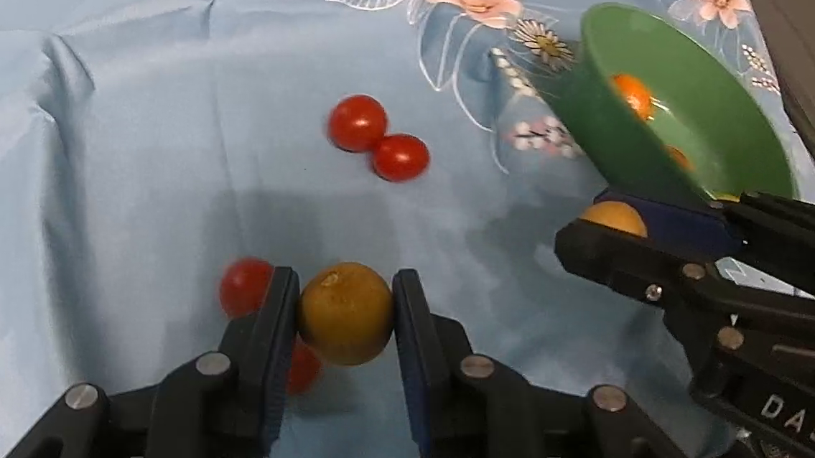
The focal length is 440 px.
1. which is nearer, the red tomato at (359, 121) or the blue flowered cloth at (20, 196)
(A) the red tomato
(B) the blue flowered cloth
(B)
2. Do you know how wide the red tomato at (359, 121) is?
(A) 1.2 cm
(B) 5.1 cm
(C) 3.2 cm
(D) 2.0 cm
(C)
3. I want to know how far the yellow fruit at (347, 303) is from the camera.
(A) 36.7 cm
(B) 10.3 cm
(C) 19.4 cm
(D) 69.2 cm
(B)
